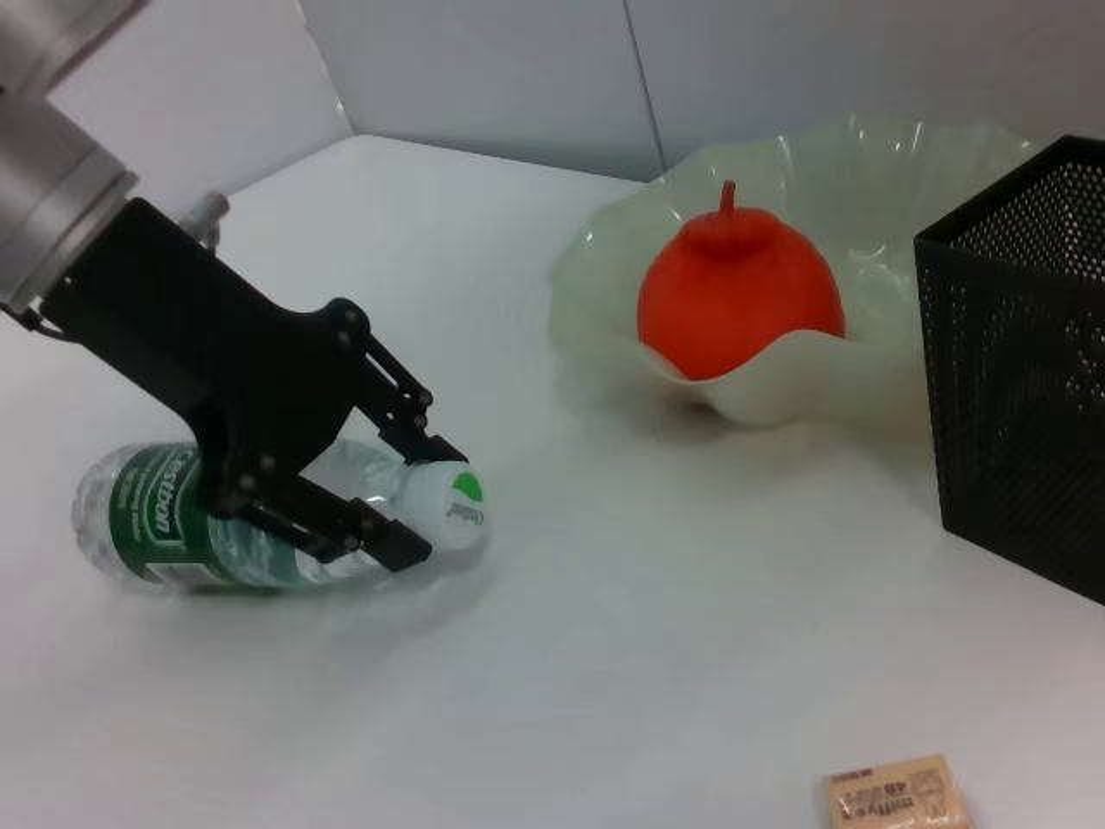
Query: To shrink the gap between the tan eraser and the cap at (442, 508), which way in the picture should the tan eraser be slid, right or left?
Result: left
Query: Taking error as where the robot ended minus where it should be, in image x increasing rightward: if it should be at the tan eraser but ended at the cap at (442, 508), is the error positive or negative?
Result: negative
